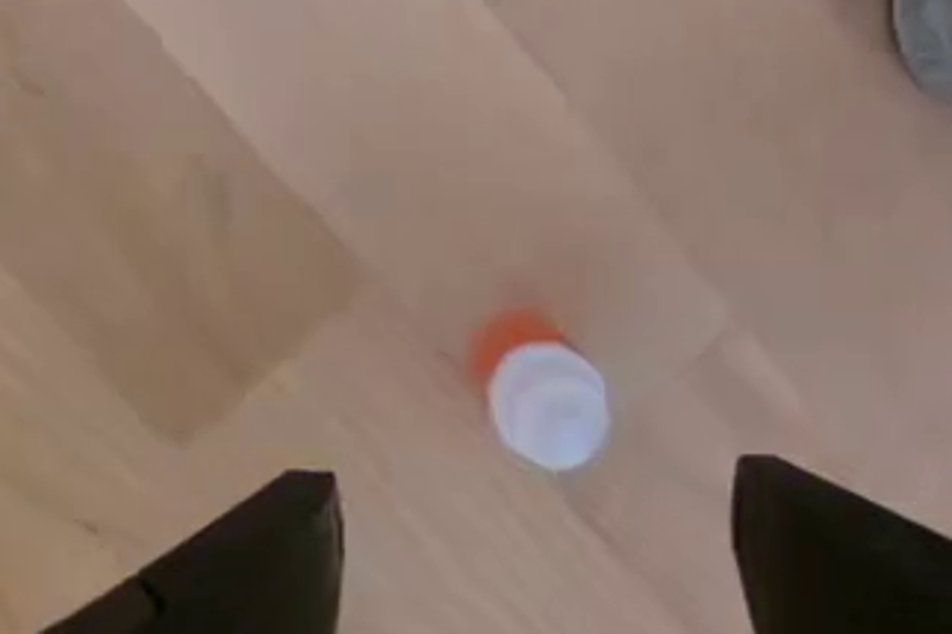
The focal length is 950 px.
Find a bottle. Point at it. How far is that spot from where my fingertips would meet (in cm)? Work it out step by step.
Where the fingertips would meet: pixel (543, 491), depth ≈ 10.9 cm
Bottle: pixel (546, 393), depth ≈ 13.3 cm
Forward = object depth − fingertip depth = 13.3 − 10.9 = 2.4 cm
Right of the fingertips ≈ 0.3 cm
Down from the fingertips ≈ -1.0 cm
Distance = √(forward² + right² + down²) = √(2.4² + 0.3² + (-1.0)²) = 2.6 cm
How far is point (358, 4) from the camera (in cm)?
16.0
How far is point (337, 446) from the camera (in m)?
0.175
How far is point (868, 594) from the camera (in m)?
0.079
